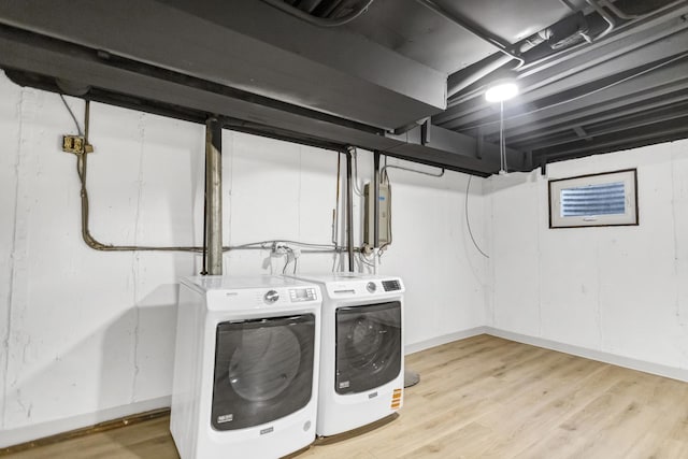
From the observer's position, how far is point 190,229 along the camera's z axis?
233cm

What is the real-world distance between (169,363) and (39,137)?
5.26 ft

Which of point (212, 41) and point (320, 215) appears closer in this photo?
point (212, 41)

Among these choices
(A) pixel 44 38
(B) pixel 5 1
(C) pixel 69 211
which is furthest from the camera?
(C) pixel 69 211

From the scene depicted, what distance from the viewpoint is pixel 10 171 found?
1.83 metres

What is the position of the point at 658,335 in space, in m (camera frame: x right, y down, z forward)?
(2.92, 0.99, 3.03)

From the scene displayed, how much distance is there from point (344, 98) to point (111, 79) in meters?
1.30

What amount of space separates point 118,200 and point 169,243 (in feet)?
1.33

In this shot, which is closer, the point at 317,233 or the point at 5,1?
the point at 5,1

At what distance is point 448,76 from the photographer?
7.33 feet

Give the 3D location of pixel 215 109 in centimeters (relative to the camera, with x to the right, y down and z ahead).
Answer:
(-87, -81, 219)

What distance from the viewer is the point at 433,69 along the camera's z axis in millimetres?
2059

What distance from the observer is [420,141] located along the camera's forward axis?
2.93 m

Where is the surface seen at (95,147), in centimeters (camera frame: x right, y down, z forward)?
(-156, -51, 204)

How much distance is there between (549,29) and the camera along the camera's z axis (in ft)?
5.56

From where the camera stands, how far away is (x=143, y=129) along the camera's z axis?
220 cm

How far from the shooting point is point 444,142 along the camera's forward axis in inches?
123

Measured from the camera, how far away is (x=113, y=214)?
209cm

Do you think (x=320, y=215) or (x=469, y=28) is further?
(x=320, y=215)

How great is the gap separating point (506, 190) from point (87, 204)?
4.31 metres

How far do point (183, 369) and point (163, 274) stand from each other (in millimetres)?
725

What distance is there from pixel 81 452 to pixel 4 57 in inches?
80.8

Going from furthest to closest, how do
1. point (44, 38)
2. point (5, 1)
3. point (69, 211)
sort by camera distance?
1. point (69, 211)
2. point (44, 38)
3. point (5, 1)
